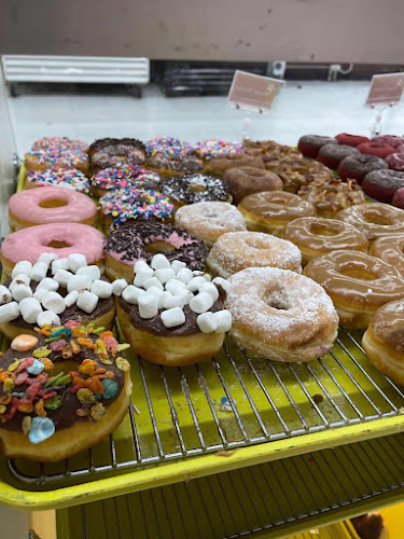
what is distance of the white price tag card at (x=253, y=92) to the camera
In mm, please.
990 mm
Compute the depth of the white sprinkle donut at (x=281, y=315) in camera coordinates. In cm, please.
67.6 cm
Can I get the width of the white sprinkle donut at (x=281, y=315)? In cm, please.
8.5 cm
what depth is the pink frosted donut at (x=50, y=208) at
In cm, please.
82.8 cm
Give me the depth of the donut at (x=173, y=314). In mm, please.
633 mm
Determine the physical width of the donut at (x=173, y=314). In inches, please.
3.6 in
